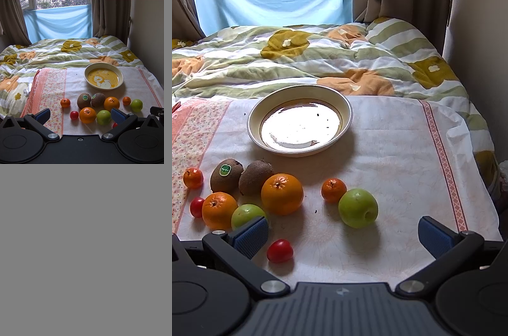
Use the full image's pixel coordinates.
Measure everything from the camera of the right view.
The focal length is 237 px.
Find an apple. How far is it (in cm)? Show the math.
Position in the image: (358, 208)
Edge pixels: (348, 189), (367, 226)
Size in the image = sqrt((367 - 348)**2 + (226 - 189)**2) = 42 px
Physical size ~ 5.5 cm
Distance = focal length * physical size / size in the image = 237 * 5.5 / 42 = 31.0 cm
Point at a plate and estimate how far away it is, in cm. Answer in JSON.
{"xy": [300, 94], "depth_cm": 49.8}
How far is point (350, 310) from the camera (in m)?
0.05
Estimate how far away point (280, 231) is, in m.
0.32
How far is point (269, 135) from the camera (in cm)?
43.6
